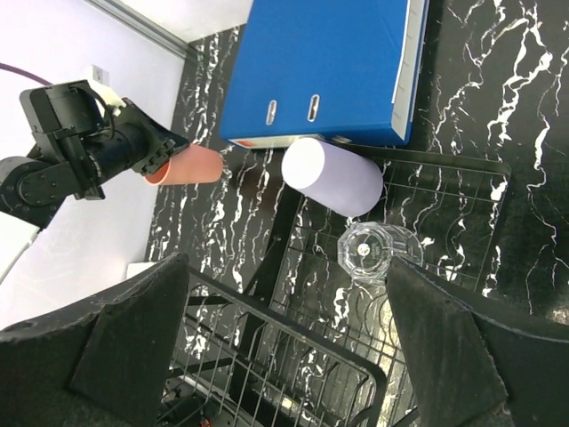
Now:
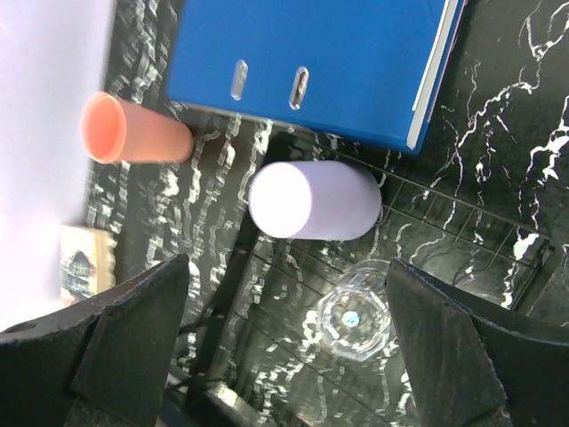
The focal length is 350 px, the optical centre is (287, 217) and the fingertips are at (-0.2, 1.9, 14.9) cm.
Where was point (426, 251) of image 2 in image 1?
[425, 215]
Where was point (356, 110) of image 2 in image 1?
[353, 111]
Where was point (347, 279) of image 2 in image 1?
[359, 223]
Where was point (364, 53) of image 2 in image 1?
[355, 76]
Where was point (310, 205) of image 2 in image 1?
[324, 160]
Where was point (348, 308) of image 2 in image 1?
[361, 240]
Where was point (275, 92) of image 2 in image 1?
[297, 113]
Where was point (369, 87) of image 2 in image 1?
[361, 95]
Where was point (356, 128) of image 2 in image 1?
[355, 124]
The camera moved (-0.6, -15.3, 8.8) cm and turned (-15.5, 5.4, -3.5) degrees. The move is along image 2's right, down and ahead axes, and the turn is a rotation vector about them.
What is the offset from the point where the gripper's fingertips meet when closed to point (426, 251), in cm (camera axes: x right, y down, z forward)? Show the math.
In image 1: (425, 215)
Lens distortion: small
Without the rotation = (425, 215) rotated by (15.5, -5.4, 3.5) degrees = (395, 127)
Parallax in y = 127 - 251 = -124 px
Pixels from centre = 127 - 217 = -90 px
Depth = (focal length * move down - pixels from centre * move ahead) / parallax = (350 * (-15.3) - (-90) * 8.8) / (-124) = (-5355 - (-792)) / (-124) = -4563 / (-124) = 36.8 cm
Right of the camera = (x - centre x) * depth / focal length = (426 - 287) * 36.8 / 350 = 14.6 cm
Down from the camera = (y - centre y) * depth / focal length = (251 - 217) * 36.8 / 350 = 3.6 cm
Offset = (right, down, depth) - fingertips = (14.6, 3.6, 36.8) - (-0.2, 1.9, 14.9) = (14.8, 1.7, 21.9) cm
Between the fingers? no
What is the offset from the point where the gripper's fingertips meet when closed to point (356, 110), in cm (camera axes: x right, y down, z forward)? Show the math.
In image 1: (353, 111)
Lens distortion: small
Without the rotation = (353, 111) rotated by (15.5, -5.4, 3.5) degrees = (336, 2)
Parallax in y = 2 - 110 = -108 px
Pixels from centre = 2 - 217 = -215 px
Depth = (focal length * move down - pixels from centre * move ahead) / parallax = (350 * (-15.3) - (-215) * 8.8) / (-108) = (-5355 - (-1892)) / (-108) = -3463 / (-108) = 32.1 cm
Right of the camera = (x - centre x) * depth / focal length = (356 - 287) * 32.1 / 350 = 6.3 cm
Down from the camera = (y - centre y) * depth / focal length = (110 - 217) * 32.1 / 350 = -9.8 cm
Offset = (right, down, depth) - fingertips = (6.3, -9.8, 32.1) - (-0.2, 1.9, 14.9) = (6.5, -11.7, 17.2) cm
Between the fingers? no
